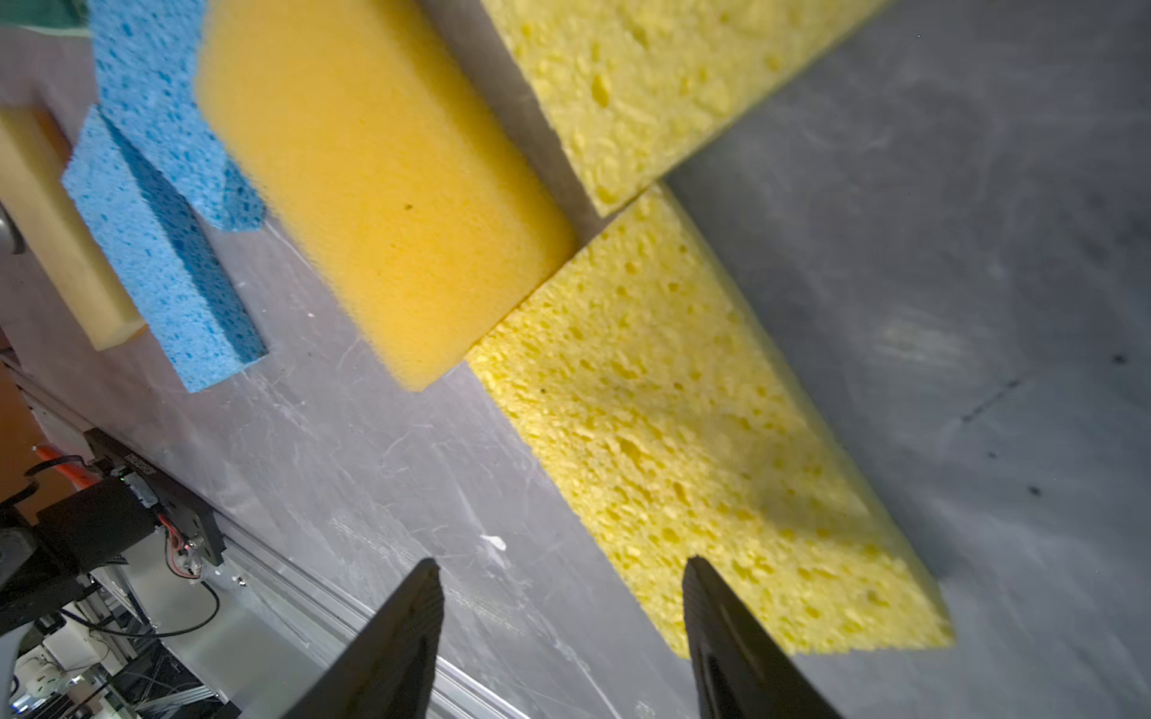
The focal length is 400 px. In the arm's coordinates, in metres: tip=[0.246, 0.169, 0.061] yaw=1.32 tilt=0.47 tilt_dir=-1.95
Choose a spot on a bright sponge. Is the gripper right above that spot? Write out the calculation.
Bright sponge: pixel (145, 230)
Going straight down, the gripper lands at: (608, 482)
Gap right in the picture ≈ -0.232 m
Gap up in the picture ≈ 0.056 m
Picture right, in the arm's axes = (cos(yaw), sin(yaw)) = (cos(1.32), sin(1.32)) = (0.248, 0.969)
Picture up, in the arm's axes = (-sin(yaw), cos(yaw)) = (-0.969, 0.248)
Move = gap right * picture right + gap up * picture up = -0.232 * (0.248, 0.969) + 0.056 * (-0.969, 0.248) = (-0.112, -0.211) m
New position = tip + move = (0.246, 0.169) + (-0.112, -0.211) = (0.134, -0.042) m
Distance to move = sqrt((-0.112)^2 + (-0.211)^2) = 0.239 m
Lined up (within 0.02 m)? 0.239 >= 0.02, so no
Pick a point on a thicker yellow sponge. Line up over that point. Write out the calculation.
Thicker yellow sponge: pixel (641, 73)
Going straight down, the gripper lands at: (608, 482)
Gap right in the picture ≈ 0.004 m
Gap up in the picture ≈ 0.099 m
Picture right, in the arm's axes = (cos(yaw), sin(yaw)) = (cos(1.32), sin(1.32)) = (0.248, 0.969)
Picture up, in the arm's axes = (-sin(yaw), cos(yaw)) = (-0.969, 0.248)
Move = gap right * picture right + gap up * picture up = 0.004 * (0.248, 0.969) + 0.099 * (-0.969, 0.248) = (-0.095, 0.028) m
New position = tip + move = (0.246, 0.169) + (-0.095, 0.028) = (0.151, 0.197) m
Distance to move = sqrt((-0.095)^2 + 0.028^2) = 0.099 m
Lined up already (within 0.02 m)? 0.099 >= 0.02, so no
